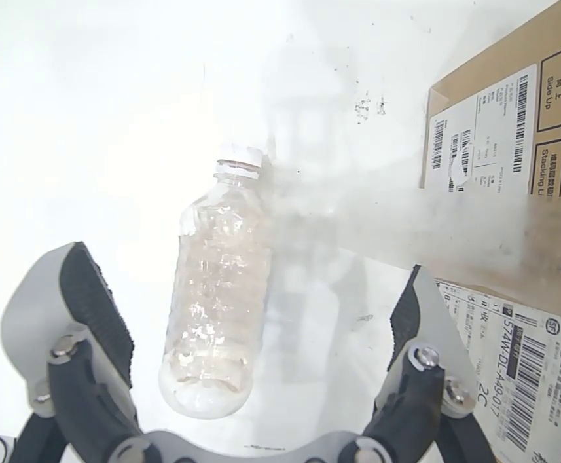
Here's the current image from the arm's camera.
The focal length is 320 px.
[request] Measure how far point (125, 287) and point (516, 211) are from each other. Measure in m. No need to be exact.
[reply] 0.26
[request] Given 0.11 metres, is point (498, 323) nearer the camera than that? Reply YES or NO.
[reply] NO
[request] Which of point (499, 305) and point (384, 177) is the camera farther from?
[reply] point (384, 177)
[request] How far is point (125, 287) from where the picture was taken, in m? No need to be exact.
[reply] 0.24
[request] Distance of point (273, 436) from the lens, in m? No need to be exact.
[reply] 0.26
